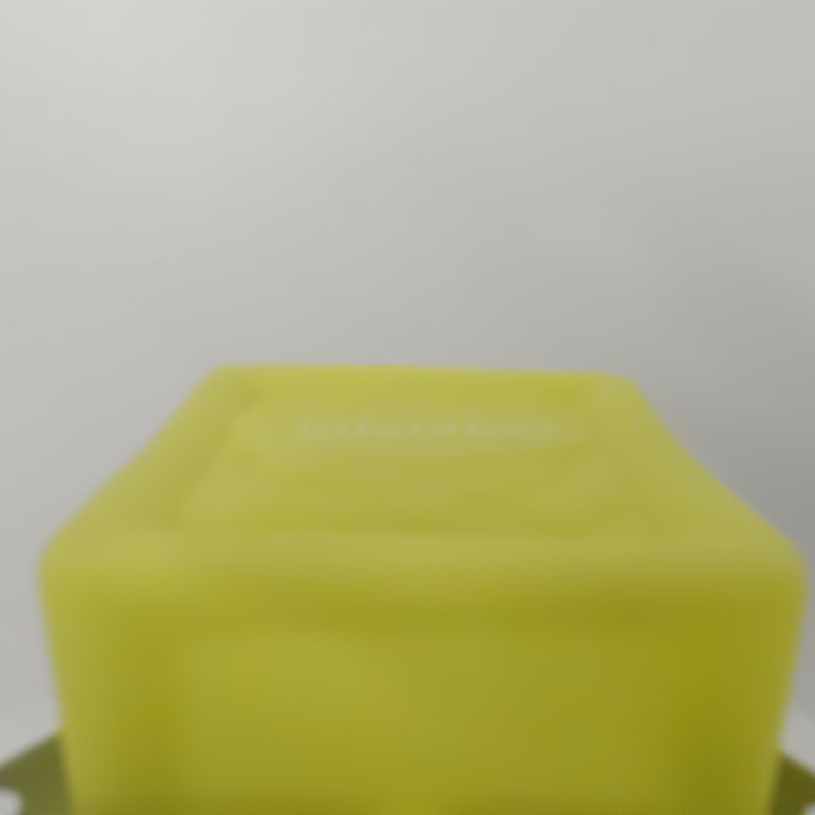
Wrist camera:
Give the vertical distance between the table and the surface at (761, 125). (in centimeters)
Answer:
roughly 0.0 centimetres
